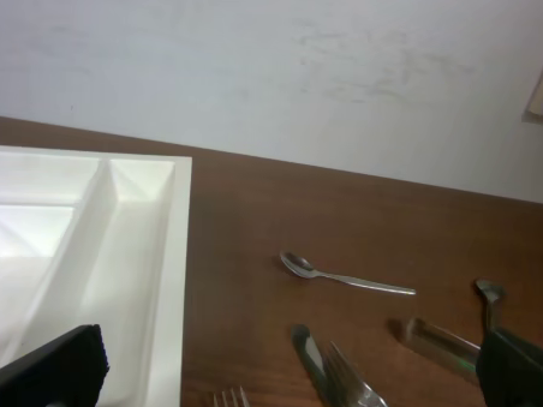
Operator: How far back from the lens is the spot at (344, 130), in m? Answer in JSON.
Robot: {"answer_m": 0.598}
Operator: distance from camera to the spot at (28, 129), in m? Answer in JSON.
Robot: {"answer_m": 0.608}
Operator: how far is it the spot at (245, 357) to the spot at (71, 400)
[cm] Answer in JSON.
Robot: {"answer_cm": 22.4}
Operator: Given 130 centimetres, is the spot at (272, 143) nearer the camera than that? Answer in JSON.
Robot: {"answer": true}
